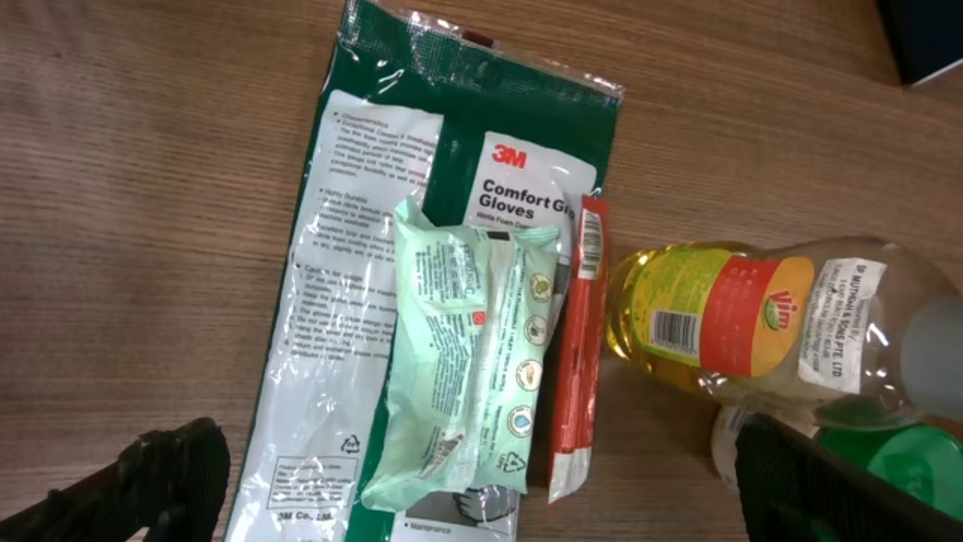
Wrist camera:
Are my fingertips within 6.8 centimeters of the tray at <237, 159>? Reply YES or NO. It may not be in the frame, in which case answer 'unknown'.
unknown
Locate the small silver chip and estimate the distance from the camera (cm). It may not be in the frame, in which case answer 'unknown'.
unknown
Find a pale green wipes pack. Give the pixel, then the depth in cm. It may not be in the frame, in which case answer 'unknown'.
<468, 362>, 19.1 centimeters
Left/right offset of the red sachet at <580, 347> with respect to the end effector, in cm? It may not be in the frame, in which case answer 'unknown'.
4.6 centimeters to the right
